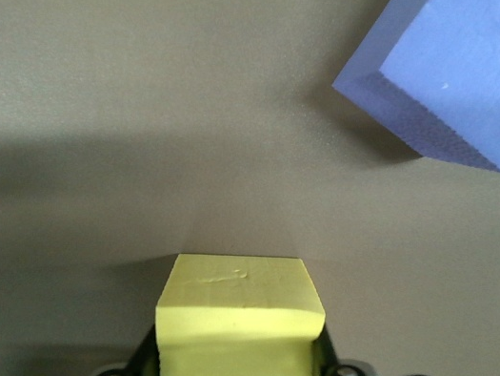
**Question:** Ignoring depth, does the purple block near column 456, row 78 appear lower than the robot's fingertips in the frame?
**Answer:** No.

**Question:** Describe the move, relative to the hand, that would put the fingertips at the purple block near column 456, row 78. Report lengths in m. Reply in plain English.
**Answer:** To get to the purple block near column 456, row 78: 0.073 metres to the right, 0.105 metres up and 0.034 metres back.

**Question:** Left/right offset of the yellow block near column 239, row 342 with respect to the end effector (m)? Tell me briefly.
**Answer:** My estimate is 0.002 metres to the right.

